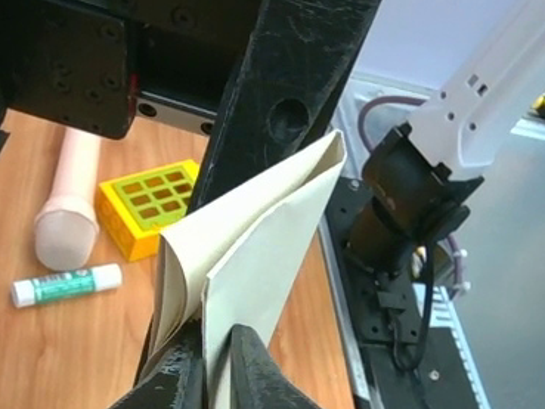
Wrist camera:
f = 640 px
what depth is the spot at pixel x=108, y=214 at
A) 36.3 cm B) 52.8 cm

B) 52.8 cm

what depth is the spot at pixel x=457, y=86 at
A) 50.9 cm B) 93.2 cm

A) 50.9 cm

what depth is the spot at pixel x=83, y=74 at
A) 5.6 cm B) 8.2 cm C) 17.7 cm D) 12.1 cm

C) 17.7 cm

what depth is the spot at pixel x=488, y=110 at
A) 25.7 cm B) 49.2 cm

B) 49.2 cm

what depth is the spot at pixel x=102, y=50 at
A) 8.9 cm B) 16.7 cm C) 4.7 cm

B) 16.7 cm

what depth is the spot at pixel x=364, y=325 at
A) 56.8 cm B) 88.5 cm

A) 56.8 cm

